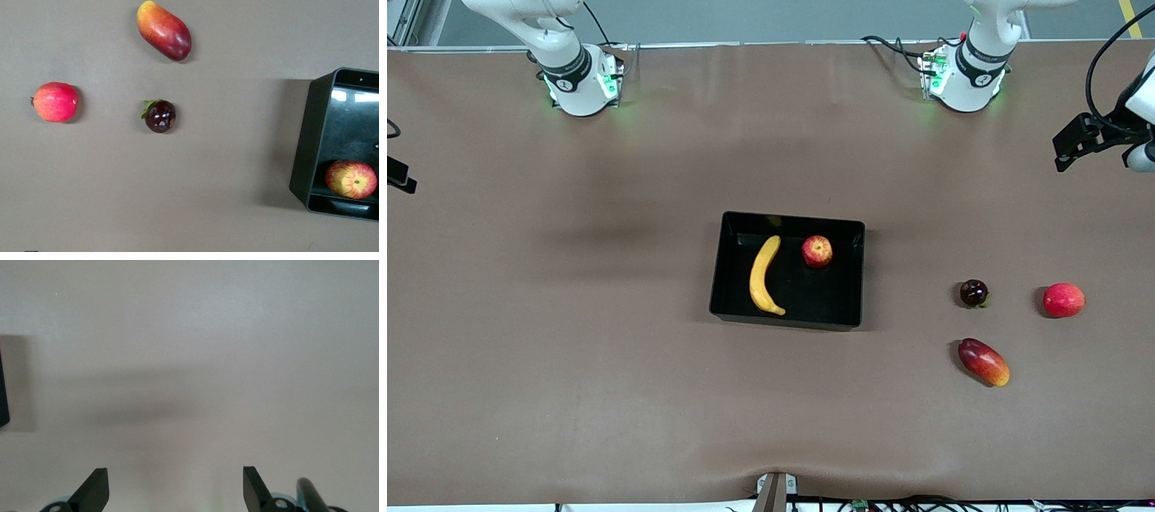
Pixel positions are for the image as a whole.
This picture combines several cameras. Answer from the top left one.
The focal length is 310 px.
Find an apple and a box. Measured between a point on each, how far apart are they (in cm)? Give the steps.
Apple: pixel (351, 179), depth ≈ 53.9 cm
Box: pixel (307, 148), depth ≈ 55.0 cm
Offset in the image plane ≈ 9.0 cm
Depth offset = 55.0 - 53.9 = 1.1 cm
Total distance = √(offset in the image plane² + depth offset²) = √(9.0² + 1.1²) = 9.1 cm
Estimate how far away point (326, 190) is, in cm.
61.1
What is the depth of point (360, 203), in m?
0.61
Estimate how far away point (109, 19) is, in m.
0.59
